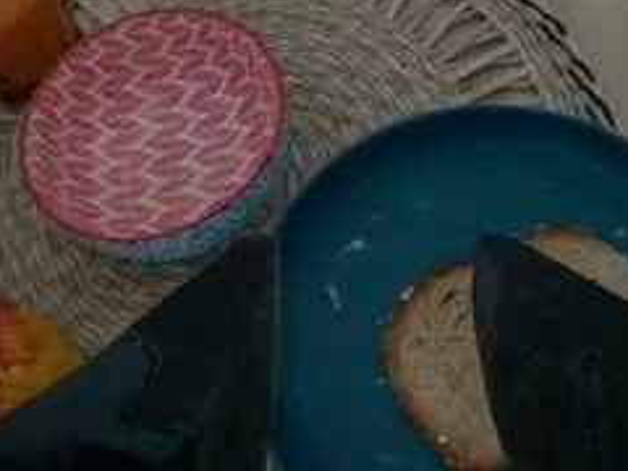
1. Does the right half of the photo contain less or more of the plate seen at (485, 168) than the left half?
more
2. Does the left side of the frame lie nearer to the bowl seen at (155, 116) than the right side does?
yes
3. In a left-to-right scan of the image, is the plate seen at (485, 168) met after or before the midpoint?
after
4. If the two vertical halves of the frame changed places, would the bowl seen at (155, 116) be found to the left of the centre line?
no
